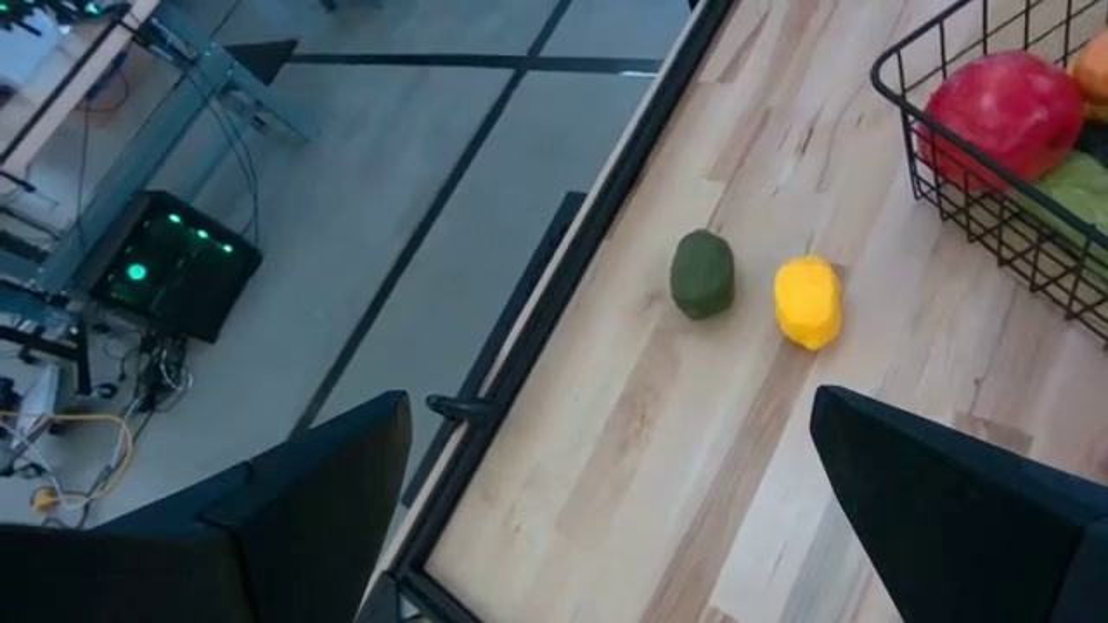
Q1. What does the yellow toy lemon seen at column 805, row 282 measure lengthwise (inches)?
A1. 2.6 inches

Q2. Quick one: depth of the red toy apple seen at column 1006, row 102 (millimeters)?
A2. 348 millimeters

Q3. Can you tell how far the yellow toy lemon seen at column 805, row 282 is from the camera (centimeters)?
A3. 40.0 centimeters

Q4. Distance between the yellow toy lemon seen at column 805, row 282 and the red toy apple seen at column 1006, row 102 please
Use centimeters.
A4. 16.0 centimeters

